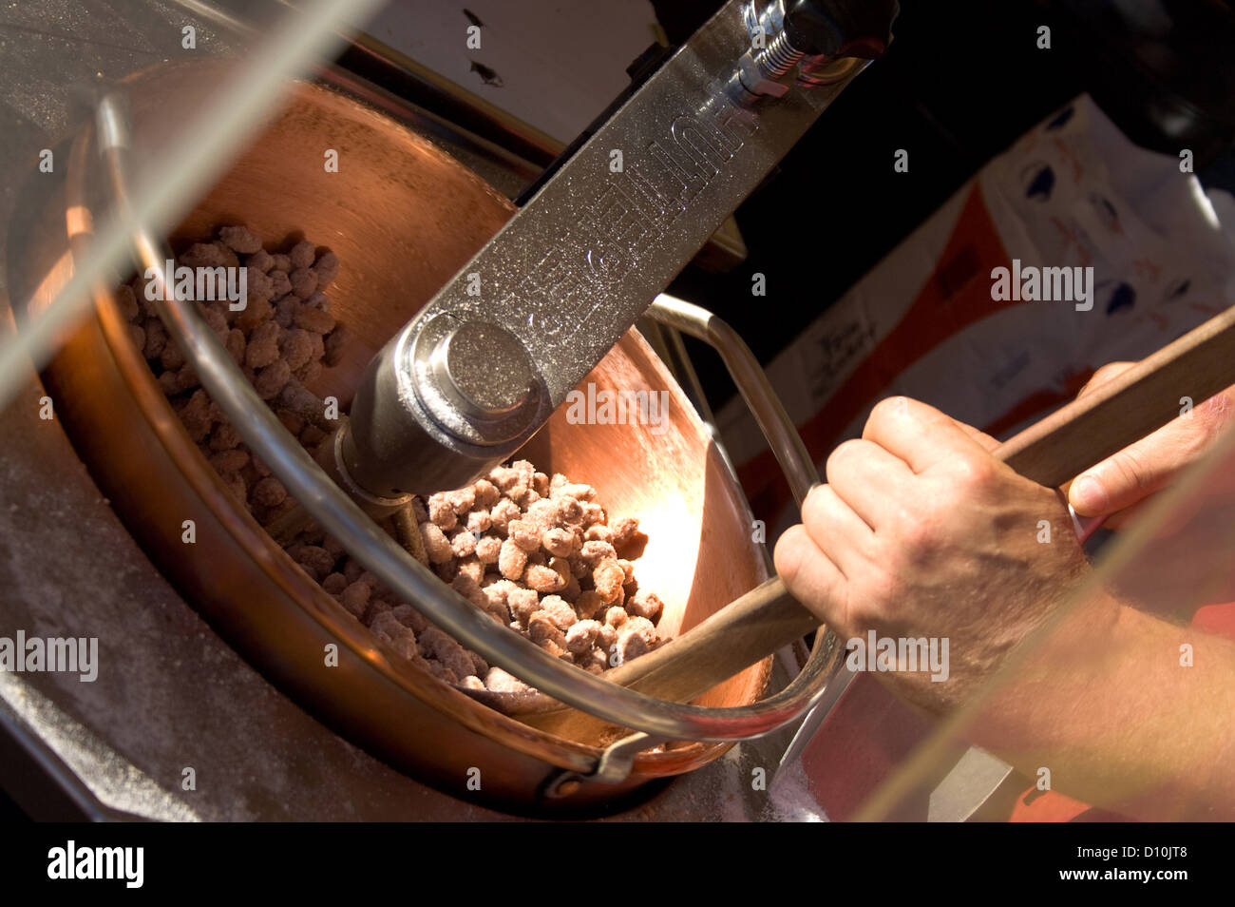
### In the real world, how long is the curved metal handle located at (391, 551)?
(A) 37.9 cm
(B) 66.1 cm
(C) 21.8 cm
A

### real length of the metal bracket located at (604, 769)?
(A) 6.9 cm
(B) 3.8 cm
A

### Range to the curved metal handle located at (391, 551)?
(A) 30.8 cm
(B) 16.1 cm
(C) 59.1 cm
C

